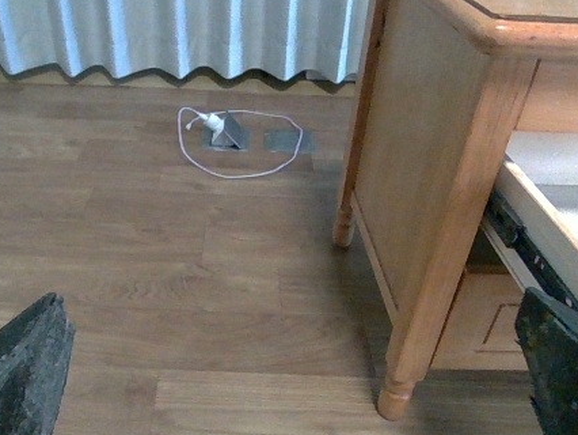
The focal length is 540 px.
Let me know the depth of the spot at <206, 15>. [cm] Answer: 153.5 cm
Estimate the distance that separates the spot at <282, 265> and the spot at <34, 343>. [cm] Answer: 88.2 cm
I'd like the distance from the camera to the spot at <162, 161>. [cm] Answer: 122.6 cm
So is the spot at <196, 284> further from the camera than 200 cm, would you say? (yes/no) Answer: no
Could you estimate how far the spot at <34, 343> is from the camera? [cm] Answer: 8.1 cm
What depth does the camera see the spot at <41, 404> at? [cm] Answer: 8.6 cm
